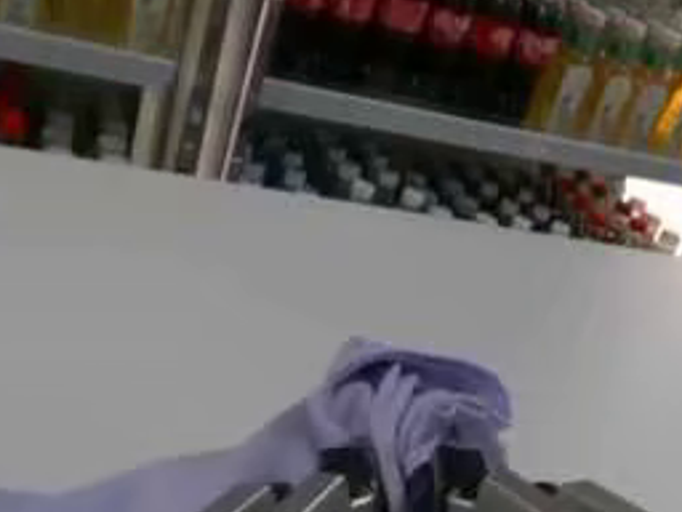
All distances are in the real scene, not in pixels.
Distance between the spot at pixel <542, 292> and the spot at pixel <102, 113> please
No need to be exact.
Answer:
It's about 33 inches.
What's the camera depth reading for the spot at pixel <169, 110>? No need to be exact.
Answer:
About 43 inches.
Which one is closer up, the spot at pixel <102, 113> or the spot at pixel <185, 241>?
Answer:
the spot at pixel <185, 241>
